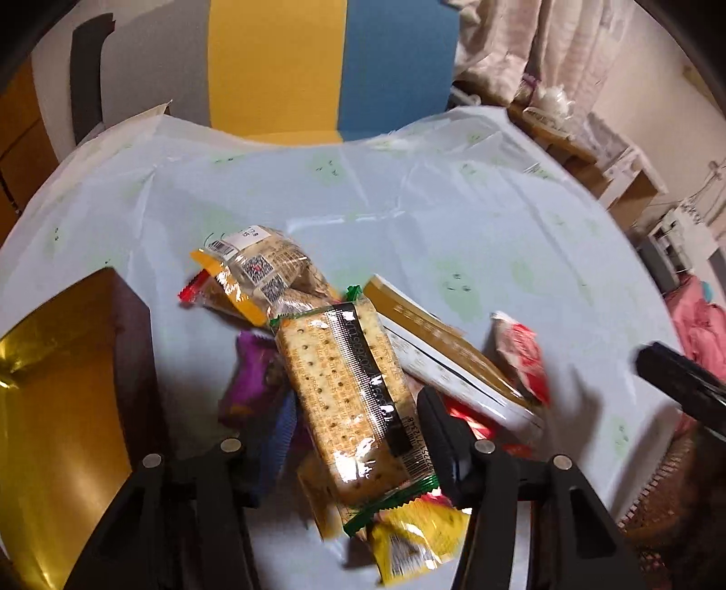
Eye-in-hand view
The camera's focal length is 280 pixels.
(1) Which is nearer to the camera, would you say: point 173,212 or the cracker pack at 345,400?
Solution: cracker pack at 345,400
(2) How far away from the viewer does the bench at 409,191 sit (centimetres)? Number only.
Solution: 30.4
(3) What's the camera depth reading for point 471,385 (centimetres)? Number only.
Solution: 15.7
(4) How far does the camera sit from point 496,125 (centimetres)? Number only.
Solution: 57.3
